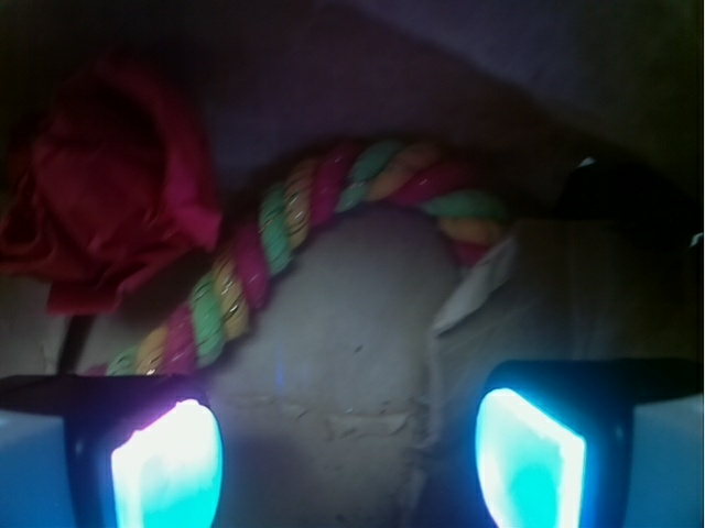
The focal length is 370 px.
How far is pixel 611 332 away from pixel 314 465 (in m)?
0.098

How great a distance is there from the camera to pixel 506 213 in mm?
107

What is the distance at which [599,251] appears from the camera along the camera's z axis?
0.104 meters

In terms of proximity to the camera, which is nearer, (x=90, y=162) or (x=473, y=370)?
(x=90, y=162)

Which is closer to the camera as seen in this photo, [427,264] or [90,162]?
[90,162]

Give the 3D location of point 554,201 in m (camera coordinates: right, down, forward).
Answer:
(0.068, -0.020, 0.111)

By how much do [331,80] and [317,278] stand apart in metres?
0.060

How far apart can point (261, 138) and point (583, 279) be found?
0.106m

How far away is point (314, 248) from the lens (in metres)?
0.122

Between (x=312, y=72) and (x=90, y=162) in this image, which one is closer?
(x=90, y=162)

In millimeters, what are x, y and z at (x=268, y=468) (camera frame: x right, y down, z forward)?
(-20, 60, 106)

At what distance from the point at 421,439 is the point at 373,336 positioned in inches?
1.38

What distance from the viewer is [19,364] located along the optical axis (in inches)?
4.08

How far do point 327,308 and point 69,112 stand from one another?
0.085 meters

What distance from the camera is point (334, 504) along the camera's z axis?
10.7 centimetres

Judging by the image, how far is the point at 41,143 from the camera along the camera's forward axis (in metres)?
0.067

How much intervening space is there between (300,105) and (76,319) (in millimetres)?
95

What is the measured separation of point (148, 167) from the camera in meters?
0.077

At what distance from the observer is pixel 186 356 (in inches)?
3.97

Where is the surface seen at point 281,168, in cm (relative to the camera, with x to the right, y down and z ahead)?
(-1.7, -3.1, 11.4)

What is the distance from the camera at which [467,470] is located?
10.7 centimetres
